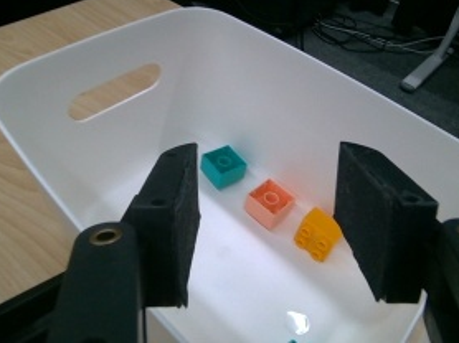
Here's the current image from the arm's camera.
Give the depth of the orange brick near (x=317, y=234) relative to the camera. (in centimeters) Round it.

28

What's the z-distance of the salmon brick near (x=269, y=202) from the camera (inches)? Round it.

12

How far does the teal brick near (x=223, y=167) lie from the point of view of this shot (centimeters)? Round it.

33

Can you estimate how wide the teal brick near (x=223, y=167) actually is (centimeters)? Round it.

3

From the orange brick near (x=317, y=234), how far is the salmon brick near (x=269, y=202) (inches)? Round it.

2

